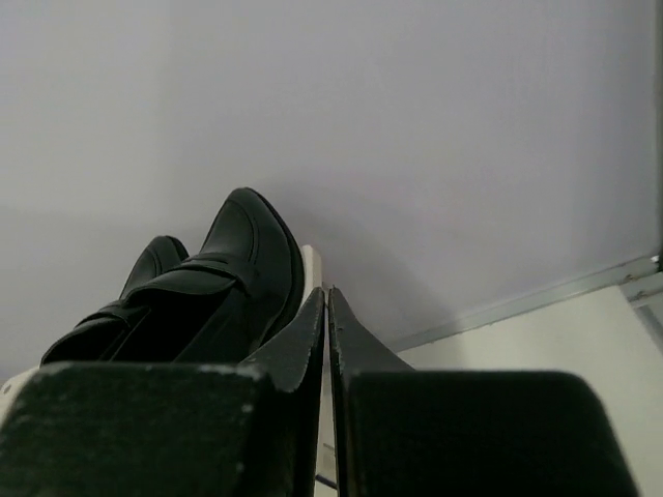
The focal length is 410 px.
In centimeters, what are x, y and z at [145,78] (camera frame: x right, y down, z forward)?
(-17.4, -15.7, 37.2)

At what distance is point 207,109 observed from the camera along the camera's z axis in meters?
0.393

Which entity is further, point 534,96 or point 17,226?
point 17,226

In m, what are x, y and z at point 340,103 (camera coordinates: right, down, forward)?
(0.007, -0.140, 0.392)

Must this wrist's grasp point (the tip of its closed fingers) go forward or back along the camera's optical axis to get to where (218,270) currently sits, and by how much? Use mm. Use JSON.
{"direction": "forward", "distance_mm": 146}

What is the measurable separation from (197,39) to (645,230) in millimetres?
565

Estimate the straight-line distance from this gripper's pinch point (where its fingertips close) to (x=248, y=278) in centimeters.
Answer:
16.2

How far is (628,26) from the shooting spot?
1.133 feet

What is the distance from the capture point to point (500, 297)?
60.6 cm

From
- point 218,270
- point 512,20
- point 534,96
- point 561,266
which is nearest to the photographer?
point 218,270

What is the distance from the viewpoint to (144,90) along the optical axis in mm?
380

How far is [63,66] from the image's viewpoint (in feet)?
1.199

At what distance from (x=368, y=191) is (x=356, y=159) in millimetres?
44

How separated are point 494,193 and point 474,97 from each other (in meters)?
0.125

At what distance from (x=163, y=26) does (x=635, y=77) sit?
1.412 feet

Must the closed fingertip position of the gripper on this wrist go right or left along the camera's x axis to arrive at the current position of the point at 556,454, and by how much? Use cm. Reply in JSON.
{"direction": "right", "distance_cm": 1.9}

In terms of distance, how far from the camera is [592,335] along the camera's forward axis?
1.752 ft

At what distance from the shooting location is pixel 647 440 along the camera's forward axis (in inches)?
17.27

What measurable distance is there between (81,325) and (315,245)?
28.5cm

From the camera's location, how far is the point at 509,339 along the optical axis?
589mm

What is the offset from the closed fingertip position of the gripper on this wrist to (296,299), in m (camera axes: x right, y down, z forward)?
(-0.027, 0.024, 0.181)

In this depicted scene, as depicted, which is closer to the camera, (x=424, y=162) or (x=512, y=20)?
(x=512, y=20)

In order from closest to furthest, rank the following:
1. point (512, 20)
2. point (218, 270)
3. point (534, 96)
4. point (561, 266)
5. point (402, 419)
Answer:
point (402, 419), point (218, 270), point (512, 20), point (534, 96), point (561, 266)

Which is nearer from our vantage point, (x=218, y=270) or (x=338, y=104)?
(x=218, y=270)

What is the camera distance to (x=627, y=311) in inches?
20.92

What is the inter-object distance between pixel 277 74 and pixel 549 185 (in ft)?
1.069

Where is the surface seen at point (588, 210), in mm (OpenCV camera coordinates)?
(311, -45, 489)
